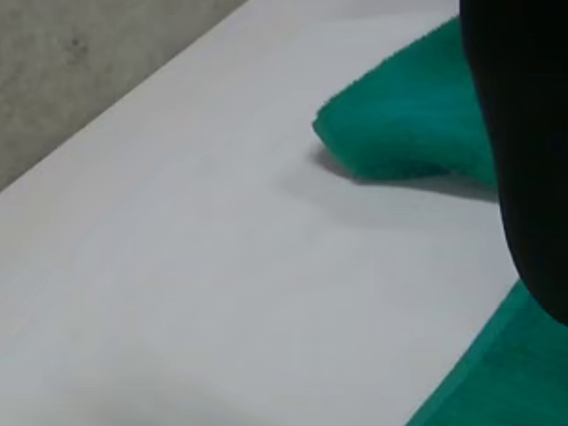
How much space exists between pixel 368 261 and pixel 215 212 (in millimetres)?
135

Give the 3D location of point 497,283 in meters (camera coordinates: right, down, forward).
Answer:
(0.090, 0.031, 0.325)

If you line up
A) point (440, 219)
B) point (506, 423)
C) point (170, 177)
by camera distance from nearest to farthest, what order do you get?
point (506, 423)
point (440, 219)
point (170, 177)

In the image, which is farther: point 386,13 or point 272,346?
point 386,13

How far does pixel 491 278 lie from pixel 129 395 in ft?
0.587

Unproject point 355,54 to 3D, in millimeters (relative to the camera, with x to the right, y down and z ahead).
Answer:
(56, -128, 596)

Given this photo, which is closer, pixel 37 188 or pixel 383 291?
pixel 383 291

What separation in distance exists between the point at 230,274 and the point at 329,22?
35.5 cm

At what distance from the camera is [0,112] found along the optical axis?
26.71 inches

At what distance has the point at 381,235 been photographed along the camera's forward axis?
0.384 meters

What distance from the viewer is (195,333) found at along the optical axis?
37.3 centimetres

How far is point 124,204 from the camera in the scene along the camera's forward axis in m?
0.536

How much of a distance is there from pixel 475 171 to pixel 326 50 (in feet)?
0.940

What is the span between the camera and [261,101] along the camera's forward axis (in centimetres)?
59.1

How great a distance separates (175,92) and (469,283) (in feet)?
1.432

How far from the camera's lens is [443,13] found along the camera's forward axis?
594 mm

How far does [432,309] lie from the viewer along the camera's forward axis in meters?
0.326

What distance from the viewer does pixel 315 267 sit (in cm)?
38.2

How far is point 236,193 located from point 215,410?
0.189 m

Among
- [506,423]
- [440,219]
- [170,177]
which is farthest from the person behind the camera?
[170,177]

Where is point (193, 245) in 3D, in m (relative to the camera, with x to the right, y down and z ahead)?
(-0.057, 0.020, 0.449)

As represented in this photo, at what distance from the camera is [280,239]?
16.40 inches

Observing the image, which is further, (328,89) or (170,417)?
(328,89)
